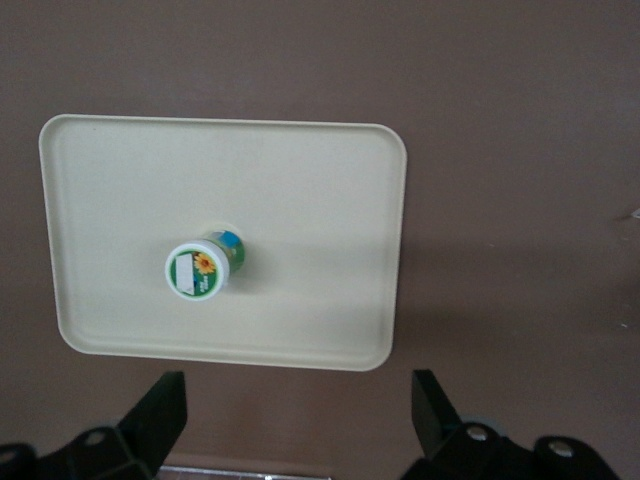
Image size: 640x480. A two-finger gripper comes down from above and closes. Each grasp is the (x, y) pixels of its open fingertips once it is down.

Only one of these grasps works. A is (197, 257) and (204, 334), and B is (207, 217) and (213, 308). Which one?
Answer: B

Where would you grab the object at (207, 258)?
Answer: [[180, 232], [230, 294]]

